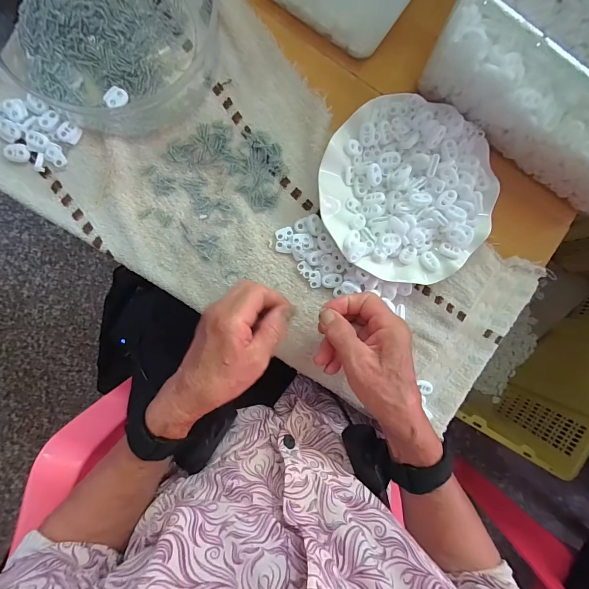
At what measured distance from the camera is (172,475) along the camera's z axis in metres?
0.351

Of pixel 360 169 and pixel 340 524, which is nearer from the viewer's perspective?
pixel 340 524

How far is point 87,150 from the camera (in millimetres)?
341

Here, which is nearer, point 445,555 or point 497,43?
point 497,43

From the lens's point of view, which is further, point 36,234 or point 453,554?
point 36,234

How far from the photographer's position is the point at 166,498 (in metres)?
0.320

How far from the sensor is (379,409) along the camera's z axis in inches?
10.78

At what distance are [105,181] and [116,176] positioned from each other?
0.44 inches

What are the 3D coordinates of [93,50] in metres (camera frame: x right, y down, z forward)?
(-0.193, -0.234, 0.320)

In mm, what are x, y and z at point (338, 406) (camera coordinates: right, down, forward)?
(57, 142, 425)

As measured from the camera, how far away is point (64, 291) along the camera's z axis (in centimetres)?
82.6

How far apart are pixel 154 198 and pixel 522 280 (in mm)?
414

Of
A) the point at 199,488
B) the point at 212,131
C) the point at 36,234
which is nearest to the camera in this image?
the point at 199,488

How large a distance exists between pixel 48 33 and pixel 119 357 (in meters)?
0.624

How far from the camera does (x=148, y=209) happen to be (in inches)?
13.65

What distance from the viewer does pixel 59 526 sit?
294 millimetres

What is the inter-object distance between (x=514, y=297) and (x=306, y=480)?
0.986 feet

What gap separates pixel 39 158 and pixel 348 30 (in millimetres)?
335

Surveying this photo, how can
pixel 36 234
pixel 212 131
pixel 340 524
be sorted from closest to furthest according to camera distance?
pixel 340 524, pixel 212 131, pixel 36 234

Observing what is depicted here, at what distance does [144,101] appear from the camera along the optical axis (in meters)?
0.329

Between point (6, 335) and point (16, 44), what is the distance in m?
0.750

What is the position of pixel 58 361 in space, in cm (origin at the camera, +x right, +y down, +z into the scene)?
(-59.2, 16.7, 83.6)

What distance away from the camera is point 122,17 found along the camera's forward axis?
32.2 centimetres
